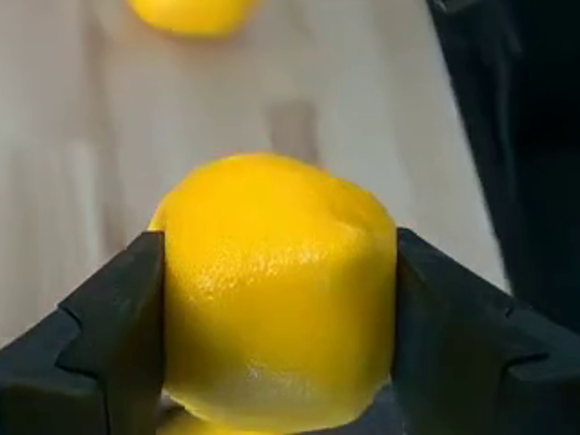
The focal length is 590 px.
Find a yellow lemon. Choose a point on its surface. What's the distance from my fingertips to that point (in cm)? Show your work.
Where the fingertips would meet: at (272, 263), depth ≈ 11.0 cm
Yellow lemon: at (272, 283), depth ≈ 8.8 cm
Forward = object depth − fingertip depth = 8.8 − 11.0 = -2.2 cm
Right of the fingertips ≈ -0.2 cm
Down from the fingertips ≈ -0.1 cm
Distance = √(forward² + right² + down²) = √((-2.2)² + (-0.2)² + (-0.1)²) = 2.2 cm
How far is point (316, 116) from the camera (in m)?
0.329
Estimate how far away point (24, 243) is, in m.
0.259
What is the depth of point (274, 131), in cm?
31.7
